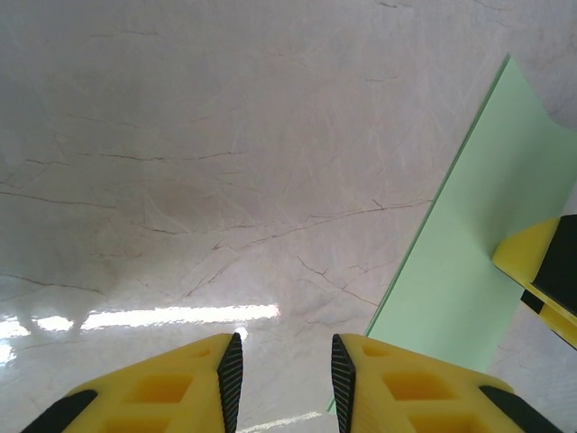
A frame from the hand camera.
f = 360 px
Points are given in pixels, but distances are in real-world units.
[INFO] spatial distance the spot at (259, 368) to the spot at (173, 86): 11 cm
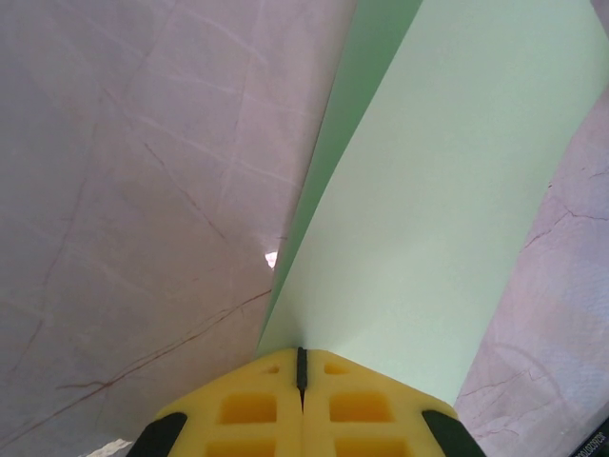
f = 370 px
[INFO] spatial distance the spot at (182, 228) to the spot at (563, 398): 28 cm
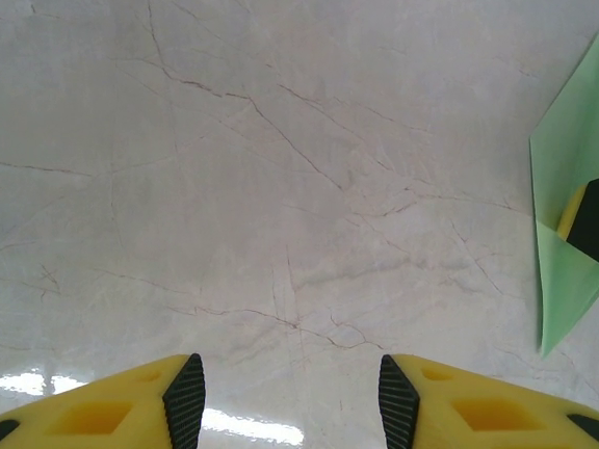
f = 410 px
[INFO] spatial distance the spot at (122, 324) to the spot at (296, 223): 8 cm
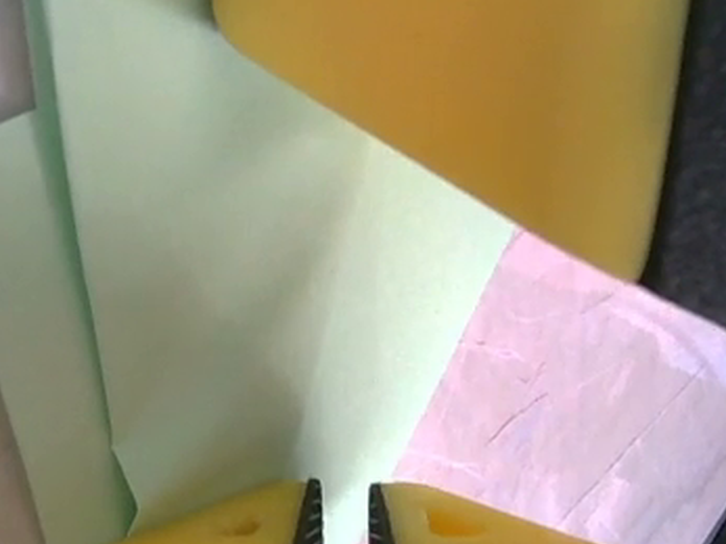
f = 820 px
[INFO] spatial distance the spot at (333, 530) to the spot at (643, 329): 10 cm
